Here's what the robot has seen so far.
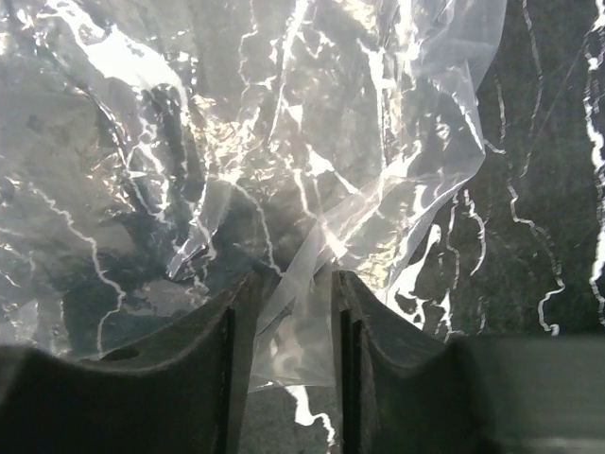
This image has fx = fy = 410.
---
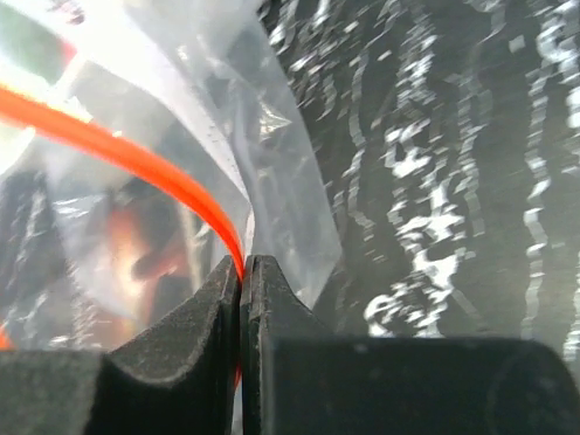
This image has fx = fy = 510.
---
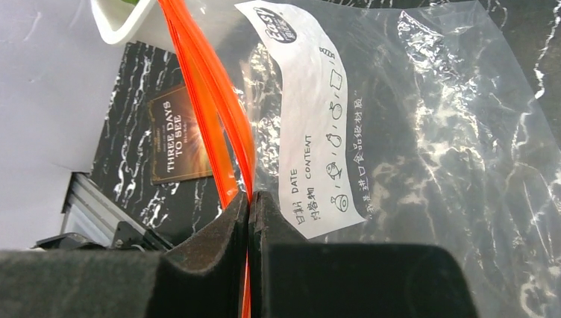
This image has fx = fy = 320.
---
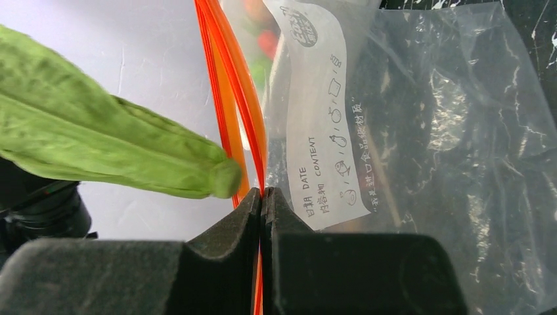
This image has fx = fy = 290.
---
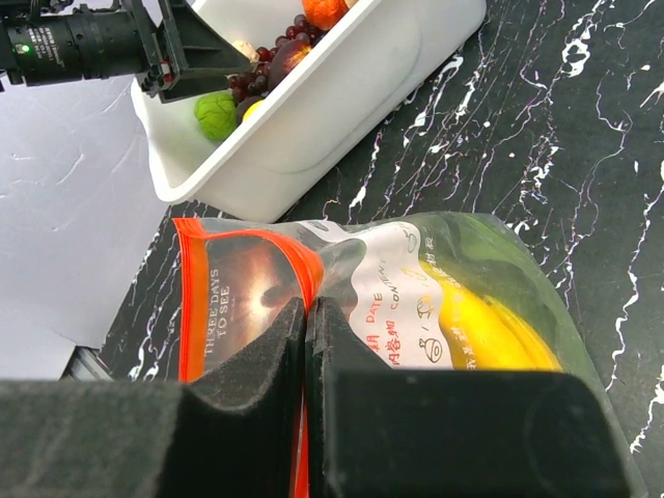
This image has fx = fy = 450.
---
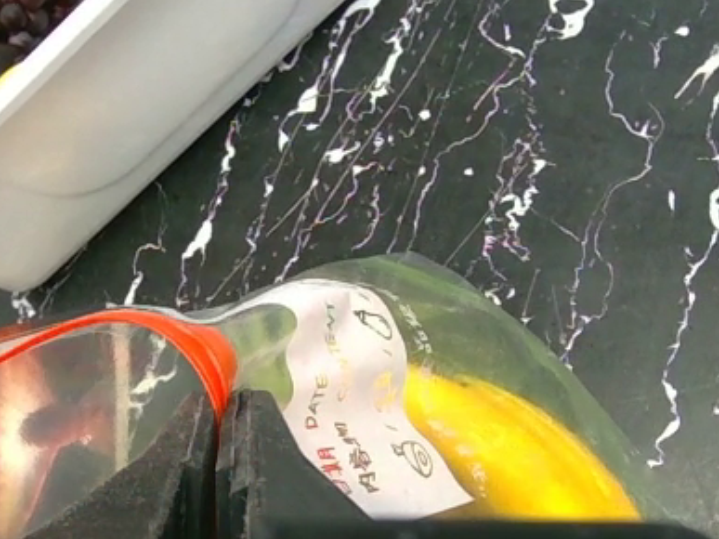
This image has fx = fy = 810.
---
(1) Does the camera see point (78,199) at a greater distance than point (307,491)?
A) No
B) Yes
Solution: B
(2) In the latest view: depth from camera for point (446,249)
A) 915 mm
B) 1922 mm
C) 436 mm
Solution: C
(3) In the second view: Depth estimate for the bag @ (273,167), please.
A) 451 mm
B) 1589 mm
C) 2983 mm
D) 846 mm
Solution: A
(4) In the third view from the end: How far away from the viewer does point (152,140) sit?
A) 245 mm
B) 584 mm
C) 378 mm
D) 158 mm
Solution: D
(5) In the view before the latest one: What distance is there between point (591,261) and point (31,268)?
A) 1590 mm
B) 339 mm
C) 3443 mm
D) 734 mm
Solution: D
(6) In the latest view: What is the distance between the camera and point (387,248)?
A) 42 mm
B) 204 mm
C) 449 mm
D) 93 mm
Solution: C
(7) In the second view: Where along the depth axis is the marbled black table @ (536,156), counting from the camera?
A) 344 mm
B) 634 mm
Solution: A
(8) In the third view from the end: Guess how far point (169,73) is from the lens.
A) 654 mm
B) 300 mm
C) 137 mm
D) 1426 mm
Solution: A
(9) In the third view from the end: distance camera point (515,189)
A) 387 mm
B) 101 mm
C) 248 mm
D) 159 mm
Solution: C
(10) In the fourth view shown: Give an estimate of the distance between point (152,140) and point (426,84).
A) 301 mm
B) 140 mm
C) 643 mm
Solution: A
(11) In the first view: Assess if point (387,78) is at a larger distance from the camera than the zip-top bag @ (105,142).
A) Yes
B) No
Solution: A
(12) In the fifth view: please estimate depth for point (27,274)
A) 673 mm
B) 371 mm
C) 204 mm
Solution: A
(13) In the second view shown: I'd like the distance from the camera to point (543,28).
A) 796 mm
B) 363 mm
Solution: B
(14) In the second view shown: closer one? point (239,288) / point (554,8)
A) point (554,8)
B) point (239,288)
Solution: B
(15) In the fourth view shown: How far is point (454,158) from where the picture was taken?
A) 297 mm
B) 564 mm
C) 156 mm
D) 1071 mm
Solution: A
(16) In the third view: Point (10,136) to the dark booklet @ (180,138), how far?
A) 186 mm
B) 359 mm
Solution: B
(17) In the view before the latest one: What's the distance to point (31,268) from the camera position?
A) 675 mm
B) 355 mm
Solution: A
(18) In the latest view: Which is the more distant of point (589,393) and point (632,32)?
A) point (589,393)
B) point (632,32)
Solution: B
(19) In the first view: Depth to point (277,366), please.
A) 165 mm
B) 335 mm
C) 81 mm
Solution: A
